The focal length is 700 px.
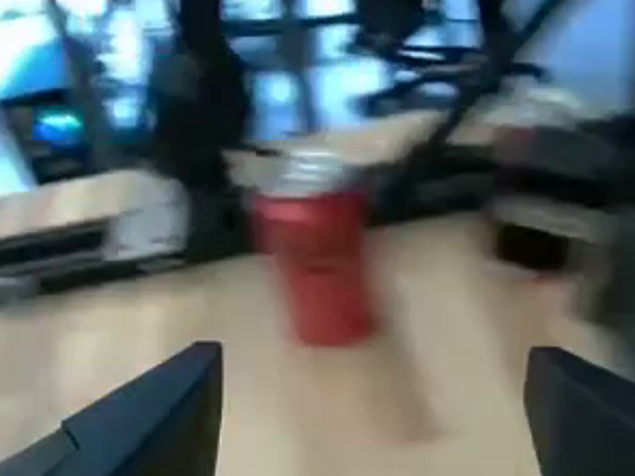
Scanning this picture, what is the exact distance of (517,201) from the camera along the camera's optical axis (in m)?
0.21

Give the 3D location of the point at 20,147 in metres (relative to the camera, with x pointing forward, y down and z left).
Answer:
(2.078, -0.269, 0.887)

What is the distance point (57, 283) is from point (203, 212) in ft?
0.45

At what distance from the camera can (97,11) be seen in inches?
79.68

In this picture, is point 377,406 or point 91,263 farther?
point 91,263

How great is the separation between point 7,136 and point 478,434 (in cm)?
199.3

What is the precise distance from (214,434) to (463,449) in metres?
0.32

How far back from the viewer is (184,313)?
525mm

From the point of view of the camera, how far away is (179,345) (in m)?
0.50

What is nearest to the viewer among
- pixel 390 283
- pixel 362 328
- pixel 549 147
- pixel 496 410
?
pixel 549 147

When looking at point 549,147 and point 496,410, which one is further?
point 496,410

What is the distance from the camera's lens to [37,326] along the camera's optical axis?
53.9cm

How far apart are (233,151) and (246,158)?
0.02 meters

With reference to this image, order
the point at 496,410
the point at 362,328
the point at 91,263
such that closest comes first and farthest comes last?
the point at 496,410, the point at 362,328, the point at 91,263

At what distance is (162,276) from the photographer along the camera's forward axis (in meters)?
0.56

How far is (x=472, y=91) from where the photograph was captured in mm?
516

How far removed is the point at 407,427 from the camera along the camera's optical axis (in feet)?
1.33

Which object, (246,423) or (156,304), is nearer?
(246,423)

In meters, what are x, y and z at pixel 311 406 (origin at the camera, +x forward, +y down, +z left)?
(0.432, 0.105, 0.004)

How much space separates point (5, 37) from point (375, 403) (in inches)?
151.62

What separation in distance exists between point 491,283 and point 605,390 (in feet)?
1.38

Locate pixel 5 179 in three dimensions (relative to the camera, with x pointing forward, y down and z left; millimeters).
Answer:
(2657, -221, 1193)

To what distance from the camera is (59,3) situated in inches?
67.86
